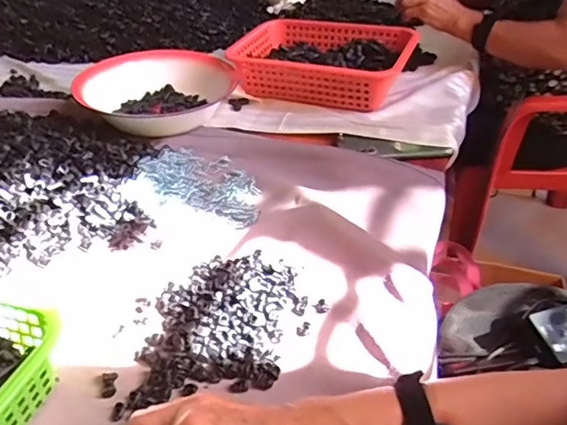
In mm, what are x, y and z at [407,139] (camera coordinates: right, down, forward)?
(190, -112, 784)

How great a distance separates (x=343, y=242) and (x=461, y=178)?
705 mm

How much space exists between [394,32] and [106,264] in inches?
28.85

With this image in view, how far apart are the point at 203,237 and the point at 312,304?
0.174 meters

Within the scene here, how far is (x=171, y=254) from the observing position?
0.599 meters

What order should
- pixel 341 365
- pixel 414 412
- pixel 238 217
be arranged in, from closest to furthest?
pixel 414 412 < pixel 341 365 < pixel 238 217

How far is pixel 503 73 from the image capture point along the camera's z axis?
1132mm

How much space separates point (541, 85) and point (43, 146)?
98.9 centimetres

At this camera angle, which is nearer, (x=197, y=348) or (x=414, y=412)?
(x=414, y=412)

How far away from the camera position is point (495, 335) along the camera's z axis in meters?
0.791

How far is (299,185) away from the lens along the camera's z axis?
2.269ft

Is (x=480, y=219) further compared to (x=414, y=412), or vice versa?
(x=480, y=219)

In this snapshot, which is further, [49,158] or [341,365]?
[49,158]

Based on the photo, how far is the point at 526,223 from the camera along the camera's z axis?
179.0 centimetres

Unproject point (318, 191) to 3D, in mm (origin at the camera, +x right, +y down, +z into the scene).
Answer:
(47, -29, 691)

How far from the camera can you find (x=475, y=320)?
2.612ft

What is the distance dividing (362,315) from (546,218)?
1.514m

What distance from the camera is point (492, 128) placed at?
1.196 m

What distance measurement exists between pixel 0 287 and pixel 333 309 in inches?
14.56

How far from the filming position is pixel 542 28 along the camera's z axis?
0.926m

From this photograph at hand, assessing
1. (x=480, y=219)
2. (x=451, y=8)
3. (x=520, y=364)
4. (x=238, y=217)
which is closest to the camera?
(x=238, y=217)

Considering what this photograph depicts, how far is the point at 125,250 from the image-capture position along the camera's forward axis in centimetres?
60.9

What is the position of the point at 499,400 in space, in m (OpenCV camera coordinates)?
(0.159, 0.139, 0.377)
